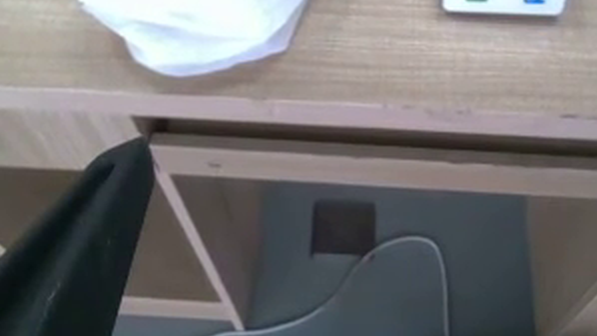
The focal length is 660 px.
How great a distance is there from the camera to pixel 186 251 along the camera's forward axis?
1.078 metres

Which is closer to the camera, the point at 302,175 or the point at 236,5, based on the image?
the point at 236,5

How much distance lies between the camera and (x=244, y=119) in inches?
20.05

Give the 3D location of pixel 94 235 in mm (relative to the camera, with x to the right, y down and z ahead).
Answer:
(-31, 10, 104)

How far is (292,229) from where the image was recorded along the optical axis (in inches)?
48.00

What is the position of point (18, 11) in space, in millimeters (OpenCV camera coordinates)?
(-223, -125, 549)

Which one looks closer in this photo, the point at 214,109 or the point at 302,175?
the point at 214,109

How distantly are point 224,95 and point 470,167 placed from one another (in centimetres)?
21.8

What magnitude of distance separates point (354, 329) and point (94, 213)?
105.4 cm

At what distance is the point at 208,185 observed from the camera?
32.17 inches

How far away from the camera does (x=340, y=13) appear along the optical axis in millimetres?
533

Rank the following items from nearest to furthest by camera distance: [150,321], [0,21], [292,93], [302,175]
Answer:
[292,93], [0,21], [302,175], [150,321]

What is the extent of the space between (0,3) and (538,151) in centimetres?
46.2

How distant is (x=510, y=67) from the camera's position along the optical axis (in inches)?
19.62

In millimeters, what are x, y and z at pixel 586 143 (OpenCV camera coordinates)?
(244, -21, 545)

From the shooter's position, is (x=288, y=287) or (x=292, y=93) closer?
(x=292, y=93)

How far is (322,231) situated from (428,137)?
2.205ft

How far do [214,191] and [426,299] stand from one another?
481 millimetres

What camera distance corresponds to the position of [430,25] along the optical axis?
20.59 inches

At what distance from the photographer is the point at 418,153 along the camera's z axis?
55.4 cm

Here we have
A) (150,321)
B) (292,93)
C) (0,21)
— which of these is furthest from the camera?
(150,321)

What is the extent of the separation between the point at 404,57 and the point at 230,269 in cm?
55.7

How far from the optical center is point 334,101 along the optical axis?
1.608 ft
